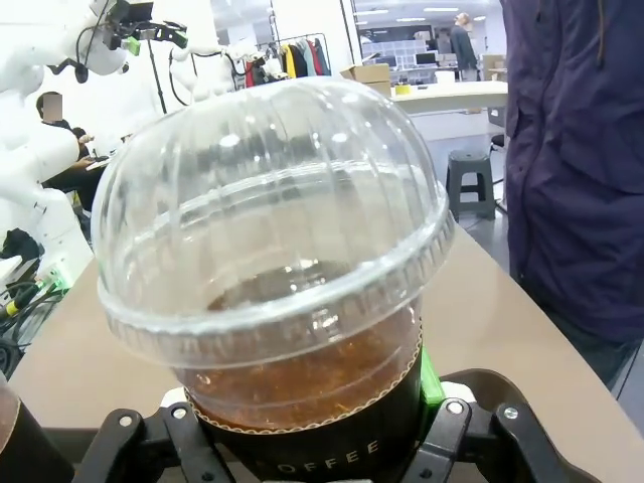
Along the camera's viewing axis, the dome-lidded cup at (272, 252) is 7.7 cm out.
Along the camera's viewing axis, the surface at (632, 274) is 31.5 cm out.
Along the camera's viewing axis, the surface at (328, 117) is 8.1 cm out.
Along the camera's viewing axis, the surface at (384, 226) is 7.9 cm out.
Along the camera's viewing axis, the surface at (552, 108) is 34.2 cm out.
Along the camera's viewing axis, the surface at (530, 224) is 42.4 cm out.
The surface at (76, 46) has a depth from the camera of 49.3 cm.
